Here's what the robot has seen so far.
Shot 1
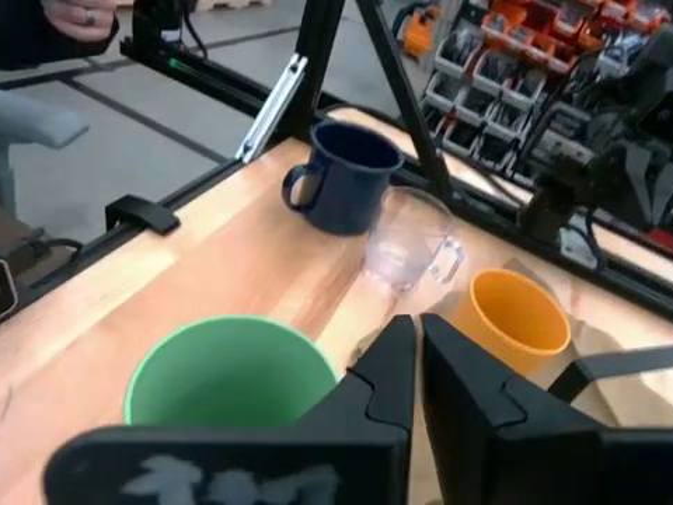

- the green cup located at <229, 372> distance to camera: 9.0 inches.
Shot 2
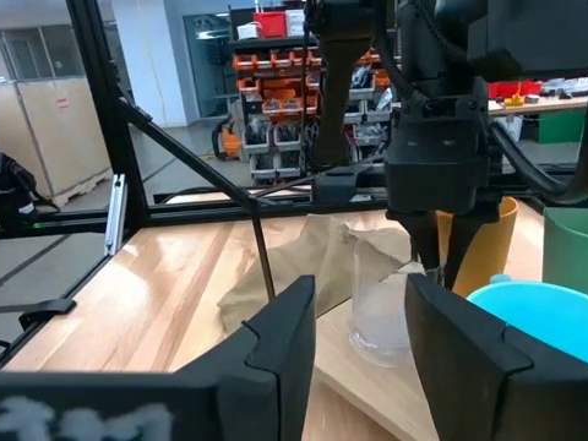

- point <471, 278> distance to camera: 12.9 inches.
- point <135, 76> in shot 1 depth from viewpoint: 98.3 inches.
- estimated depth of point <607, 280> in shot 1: 21.7 inches.
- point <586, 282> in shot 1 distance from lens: 22.0 inches.
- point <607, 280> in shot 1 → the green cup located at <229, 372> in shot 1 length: 20.2 inches.
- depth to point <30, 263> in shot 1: 13.1 inches.
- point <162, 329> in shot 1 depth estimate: 13.6 inches.
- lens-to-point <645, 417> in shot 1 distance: 14.3 inches.
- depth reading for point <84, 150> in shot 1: 74.0 inches.
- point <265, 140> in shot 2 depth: 87.3 inches.
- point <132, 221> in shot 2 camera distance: 28.7 inches.
